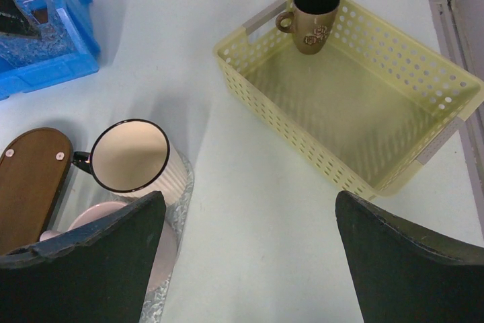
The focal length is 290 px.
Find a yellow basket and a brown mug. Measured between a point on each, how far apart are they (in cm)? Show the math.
Yellow basket: at (367, 102), depth ≈ 43.9 cm
Brown mug: at (311, 17), depth ≈ 40.3 cm
Difference in the image plane ≈ 14.6 cm
Depth difference = 43.9 - 40.3 = 3.6 cm
Total distance = √(difference in the image plane² + depth difference²) = √(14.6² + 3.6²) = 15.0 cm
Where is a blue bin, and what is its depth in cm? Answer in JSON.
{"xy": [1, 80], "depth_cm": 42.6}
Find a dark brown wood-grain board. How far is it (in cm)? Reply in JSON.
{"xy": [11, 217], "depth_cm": 37.1}
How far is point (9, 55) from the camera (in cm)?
43.2
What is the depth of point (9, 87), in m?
0.442
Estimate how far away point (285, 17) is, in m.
0.422
